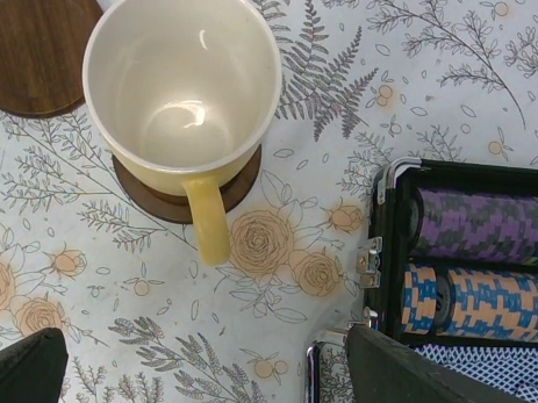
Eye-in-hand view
Prompt: Need the left-right offset of the yellow cup wrt the fingertips. (in mm)
Response: left: 13 mm

Prompt: my fingertips and the dark brown coaster seen at <171, 211>, less than 80 mm apart?
Response: no

Prompt: How far must the jaws travel forward to reach the level of the yellow cup in mm?
Response: 161 mm

